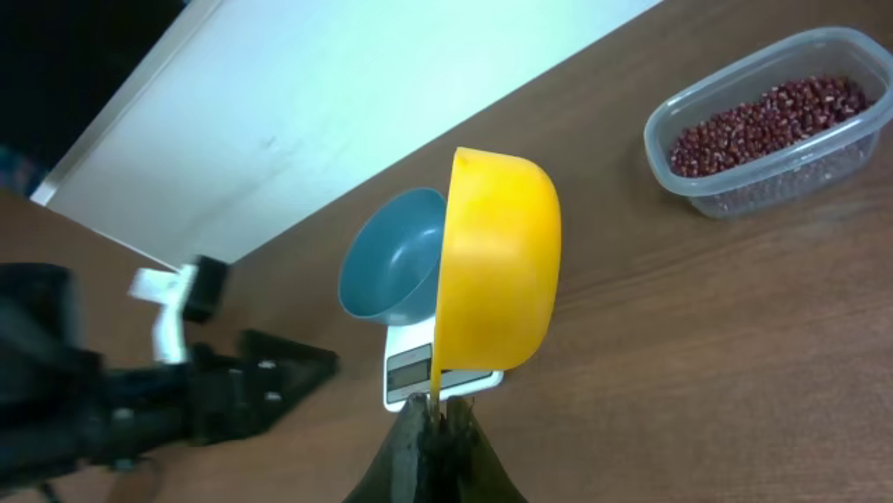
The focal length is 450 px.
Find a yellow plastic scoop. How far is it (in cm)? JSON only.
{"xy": [500, 256], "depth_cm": 9.5}
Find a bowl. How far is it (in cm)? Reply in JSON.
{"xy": [392, 260], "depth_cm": 59.0}
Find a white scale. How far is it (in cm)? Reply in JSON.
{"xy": [410, 340], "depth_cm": 53.0}
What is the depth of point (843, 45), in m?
0.338
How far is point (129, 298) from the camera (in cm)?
102.7
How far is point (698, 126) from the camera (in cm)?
41.2
